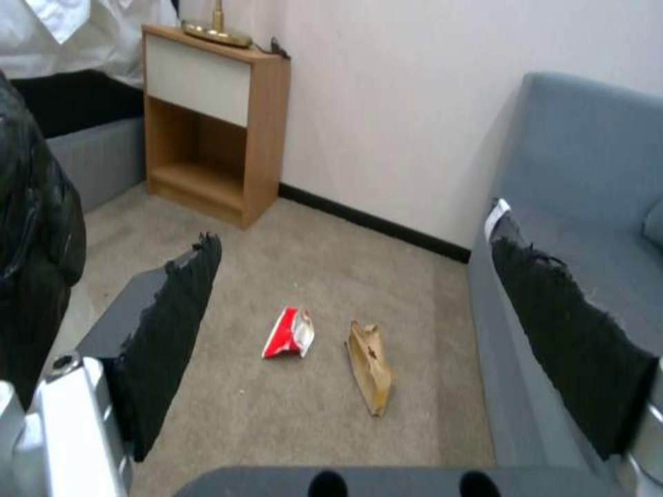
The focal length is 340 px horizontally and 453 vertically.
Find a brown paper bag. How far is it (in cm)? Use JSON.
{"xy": [371, 366], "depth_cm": 76.0}
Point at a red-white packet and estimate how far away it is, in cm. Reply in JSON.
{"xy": [289, 333], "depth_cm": 82.6}
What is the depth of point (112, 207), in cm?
111.4
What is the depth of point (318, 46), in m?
1.275
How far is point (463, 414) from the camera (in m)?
0.785
